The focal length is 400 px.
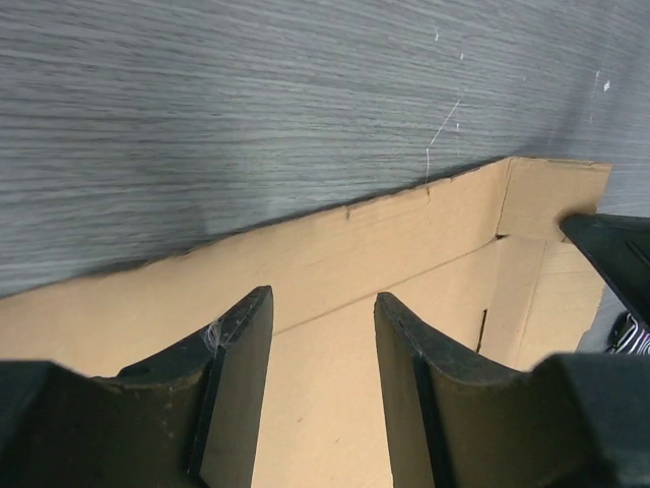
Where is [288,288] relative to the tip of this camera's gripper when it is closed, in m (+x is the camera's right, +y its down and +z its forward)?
(-0.016, 0.004, 0.047)

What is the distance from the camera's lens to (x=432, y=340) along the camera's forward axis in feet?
0.306

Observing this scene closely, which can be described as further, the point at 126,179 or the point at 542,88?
the point at 542,88

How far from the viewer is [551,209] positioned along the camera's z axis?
25.7 cm

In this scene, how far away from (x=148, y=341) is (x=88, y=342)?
2.2 centimetres

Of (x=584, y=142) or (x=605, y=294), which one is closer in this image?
(x=584, y=142)

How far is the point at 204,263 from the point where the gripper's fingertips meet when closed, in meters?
0.053

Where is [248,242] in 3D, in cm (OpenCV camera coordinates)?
(-3.4, -0.1, 17.5)

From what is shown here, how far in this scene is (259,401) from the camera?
123 millimetres

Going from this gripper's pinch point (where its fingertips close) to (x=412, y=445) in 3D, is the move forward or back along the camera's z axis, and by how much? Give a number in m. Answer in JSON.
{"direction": "back", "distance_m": 0.066}

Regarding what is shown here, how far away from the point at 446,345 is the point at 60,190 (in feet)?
0.418

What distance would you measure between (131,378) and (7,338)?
103mm

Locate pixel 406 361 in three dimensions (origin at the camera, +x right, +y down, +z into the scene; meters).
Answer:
(0.018, 0.025, 0.087)

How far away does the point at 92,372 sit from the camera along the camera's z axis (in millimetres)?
156

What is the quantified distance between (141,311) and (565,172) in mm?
248

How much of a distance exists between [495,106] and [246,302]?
18.6cm

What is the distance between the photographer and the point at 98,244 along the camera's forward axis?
0.465 ft

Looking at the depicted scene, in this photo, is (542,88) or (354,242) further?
(542,88)

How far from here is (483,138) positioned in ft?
0.761

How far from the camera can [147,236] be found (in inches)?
5.92

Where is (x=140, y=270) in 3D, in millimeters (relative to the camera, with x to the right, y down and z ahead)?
(-72, 10, 154)

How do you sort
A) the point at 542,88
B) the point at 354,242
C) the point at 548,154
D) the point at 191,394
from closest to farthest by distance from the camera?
the point at 191,394, the point at 354,242, the point at 542,88, the point at 548,154

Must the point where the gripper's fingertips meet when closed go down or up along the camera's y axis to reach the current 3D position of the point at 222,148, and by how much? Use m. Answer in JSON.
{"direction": "up", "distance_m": 0.054}

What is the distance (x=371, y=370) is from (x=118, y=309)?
0.163m

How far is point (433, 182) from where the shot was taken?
223 millimetres

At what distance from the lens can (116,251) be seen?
5.75 inches

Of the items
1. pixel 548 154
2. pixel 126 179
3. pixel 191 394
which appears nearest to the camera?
pixel 191 394
